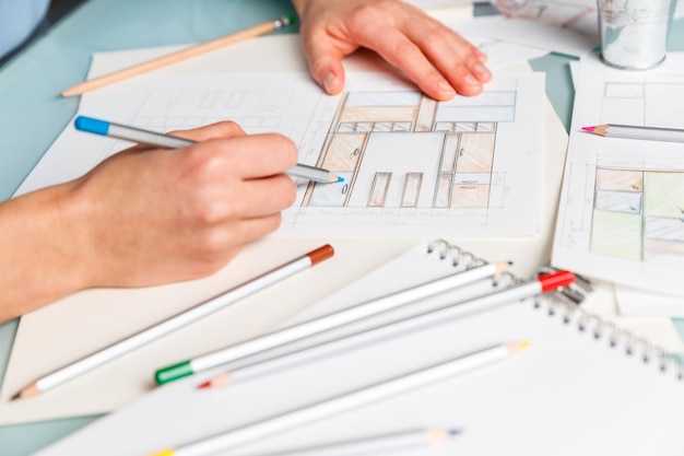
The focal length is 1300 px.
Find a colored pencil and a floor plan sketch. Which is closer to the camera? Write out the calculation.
Colored pencil: pixel (391, 330), depth ≈ 57.1 cm
Floor plan sketch: pixel (361, 148), depth ≈ 70.8 cm
Comparison: 57.1 < 70.8
Answer: colored pencil
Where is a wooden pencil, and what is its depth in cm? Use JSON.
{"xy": [174, 323], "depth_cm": 59.6}
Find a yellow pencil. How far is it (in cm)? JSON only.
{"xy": [179, 57], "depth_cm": 81.8}
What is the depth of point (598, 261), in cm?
60.3
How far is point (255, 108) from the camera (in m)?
0.760
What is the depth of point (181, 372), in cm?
56.6
